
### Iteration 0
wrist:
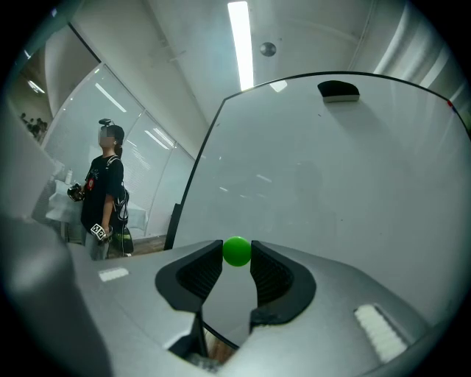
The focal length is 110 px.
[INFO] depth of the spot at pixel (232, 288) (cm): 20
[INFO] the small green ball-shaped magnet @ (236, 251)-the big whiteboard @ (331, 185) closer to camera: small green ball-shaped magnet

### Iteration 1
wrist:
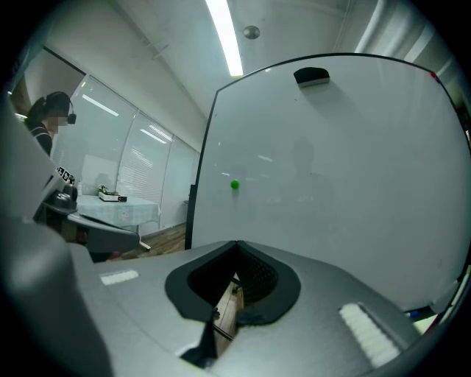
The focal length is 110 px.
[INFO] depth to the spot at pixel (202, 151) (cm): 51
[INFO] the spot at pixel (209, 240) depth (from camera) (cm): 41
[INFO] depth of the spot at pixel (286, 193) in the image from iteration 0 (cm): 21
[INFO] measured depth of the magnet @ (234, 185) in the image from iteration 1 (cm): 37
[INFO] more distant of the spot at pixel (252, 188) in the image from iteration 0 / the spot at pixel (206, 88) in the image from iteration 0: spot at pixel (206, 88) in the image from iteration 0
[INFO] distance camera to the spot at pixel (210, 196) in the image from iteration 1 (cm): 44
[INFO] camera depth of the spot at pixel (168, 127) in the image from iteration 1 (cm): 220
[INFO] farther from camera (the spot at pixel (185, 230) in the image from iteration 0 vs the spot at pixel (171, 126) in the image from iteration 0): spot at pixel (171, 126) in the image from iteration 0
